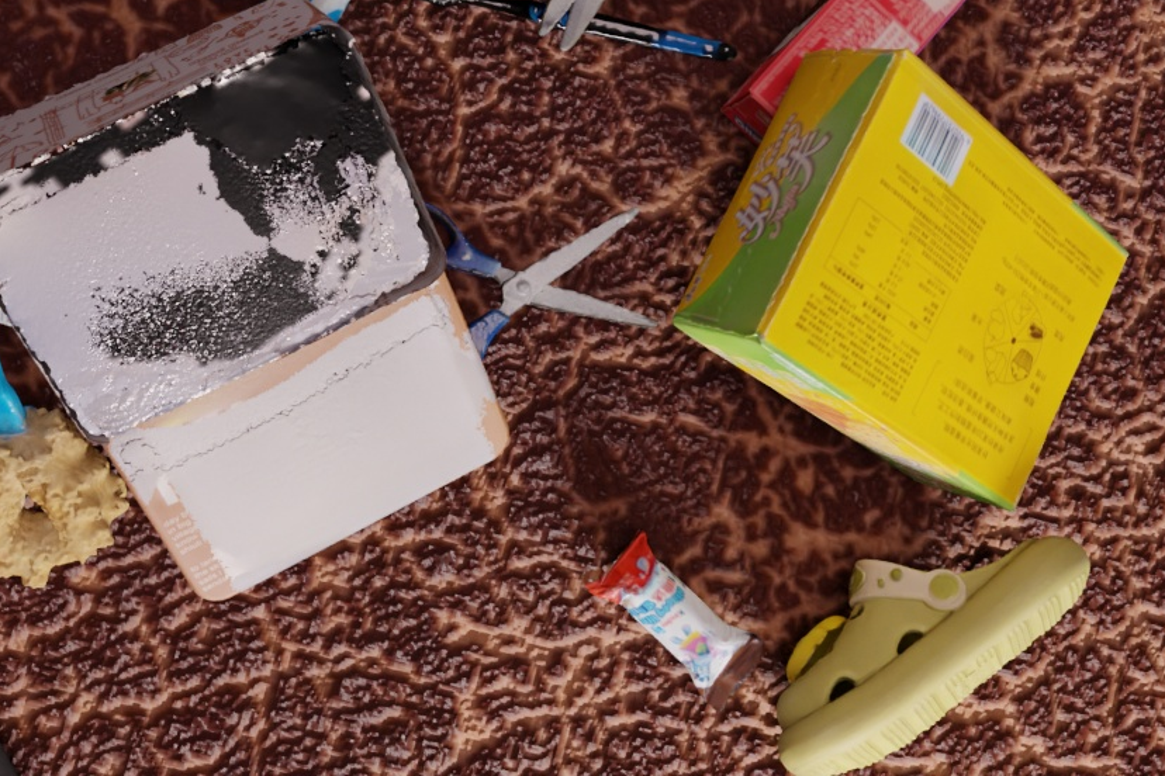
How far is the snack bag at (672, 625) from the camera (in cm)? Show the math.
Opposite edges: (615, 561), (743, 680)
Actual size ≈ 9.2 cm
Size in pixels = √((743 − 615)² + (680 − 561)²) = 175 px
Focal length ≈ 1290 px
Distance = focal length × actual size ÷ size in pixels = 1290 × 9.2 ÷ 175 = 67.8 cm
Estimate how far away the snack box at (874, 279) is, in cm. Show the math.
Opposite edges: (740, 180), (1084, 352)
Actual size ≈ 19.4 cm
Size in pixels = √((1084 − 740)² + (352 − 180)²) = 385 px
Distance = focal length × actual size ÷ size in pixels = 1290 × 19.4 ÷ 385 = 65.0 cm
